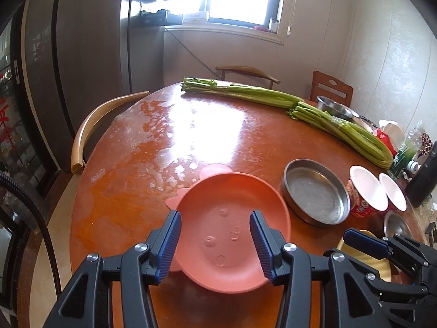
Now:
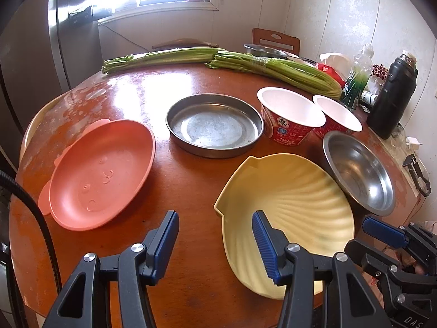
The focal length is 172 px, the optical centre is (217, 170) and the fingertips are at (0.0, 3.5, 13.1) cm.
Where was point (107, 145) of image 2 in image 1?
[229, 197]
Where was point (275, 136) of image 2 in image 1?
[353, 210]
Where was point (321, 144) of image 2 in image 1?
[381, 222]
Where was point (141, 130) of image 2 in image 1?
[269, 192]
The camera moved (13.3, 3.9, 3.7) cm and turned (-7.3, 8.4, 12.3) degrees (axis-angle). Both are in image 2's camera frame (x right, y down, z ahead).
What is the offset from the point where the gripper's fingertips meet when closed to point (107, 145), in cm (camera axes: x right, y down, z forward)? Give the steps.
Match in image 1: (229, 197)
Lens distortion: too large to triangulate
Depth ≈ 19.4 cm
Right of the camera ≈ -14.7 cm
Down from the camera ≈ -3.3 cm
From the fingertips = (right, down, depth) - fingertips = (-14.7, -3.3, 19.4) - (0.0, 3.5, 13.1) = (-14.7, -6.8, 6.3) cm
Between the fingers? no
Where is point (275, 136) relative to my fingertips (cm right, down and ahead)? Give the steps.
Match in image 1: (353, 210)
Lens distortion: too large to triangulate
Depth ≈ 22.9 cm
Right of the camera ≈ 8.2 cm
Down from the camera ≈ -4.8 cm
From the fingertips = (right, down, depth) - fingertips = (8.2, -4.8, 22.9) - (0.0, 3.5, 13.1) = (8.2, -8.3, 9.8) cm
Between the fingers? no
